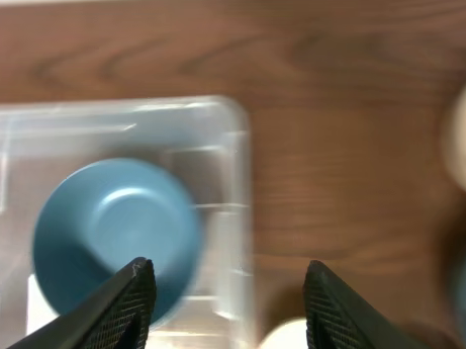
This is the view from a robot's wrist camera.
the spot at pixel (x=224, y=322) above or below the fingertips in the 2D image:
Below.
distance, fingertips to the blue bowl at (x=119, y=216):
28.8 centimetres.
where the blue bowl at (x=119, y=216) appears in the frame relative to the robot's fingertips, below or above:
Above.
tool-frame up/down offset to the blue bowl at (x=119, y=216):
Down: 12.8 centimetres.
